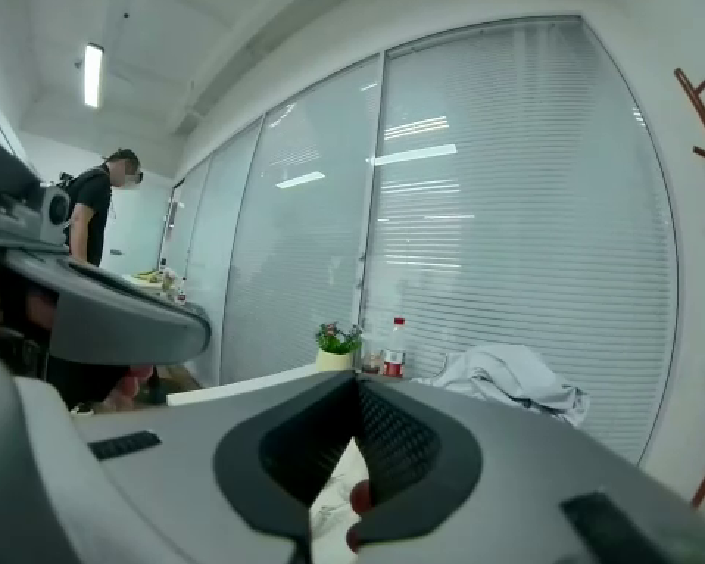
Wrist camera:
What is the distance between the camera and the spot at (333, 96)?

Roughly 1.046m from the viewpoint.

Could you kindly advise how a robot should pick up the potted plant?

Grip the pot gently, keeping it upright.

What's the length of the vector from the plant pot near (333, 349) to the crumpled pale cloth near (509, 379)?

Close to 0.528m.

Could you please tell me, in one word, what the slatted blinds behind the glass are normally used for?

Privacy

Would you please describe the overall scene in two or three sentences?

This is an indoor room with white walls and a long row of glass panels, seen from just behind a grey and black gripper. A potted plant, a bottle and some crumpled fabric sit near the glass. A person in dark clothing stands further back on the left.

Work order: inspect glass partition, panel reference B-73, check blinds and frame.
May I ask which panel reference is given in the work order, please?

B-73

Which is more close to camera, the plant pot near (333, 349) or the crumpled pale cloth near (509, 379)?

The crumpled pale cloth is closest.

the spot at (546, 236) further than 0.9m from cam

no

